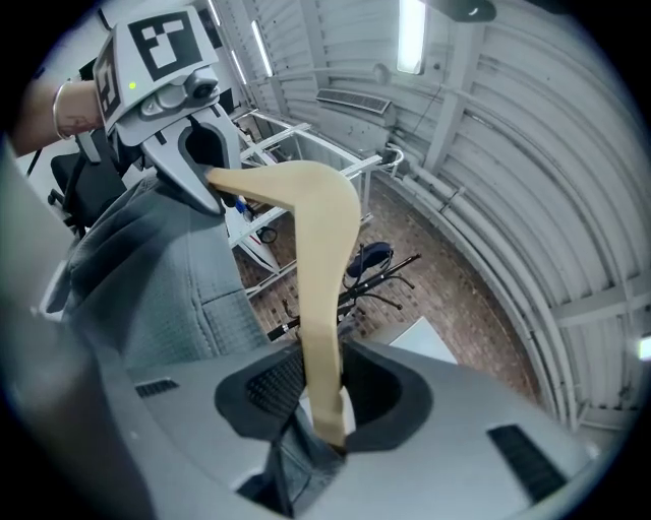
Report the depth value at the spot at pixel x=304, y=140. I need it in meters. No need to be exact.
1.16
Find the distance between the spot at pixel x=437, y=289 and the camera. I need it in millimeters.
1132
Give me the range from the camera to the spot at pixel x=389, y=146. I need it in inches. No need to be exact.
52
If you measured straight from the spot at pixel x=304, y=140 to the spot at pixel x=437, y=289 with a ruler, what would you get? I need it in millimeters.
1751
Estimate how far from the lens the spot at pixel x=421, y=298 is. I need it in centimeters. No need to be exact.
113
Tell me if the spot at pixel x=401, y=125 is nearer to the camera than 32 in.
nope
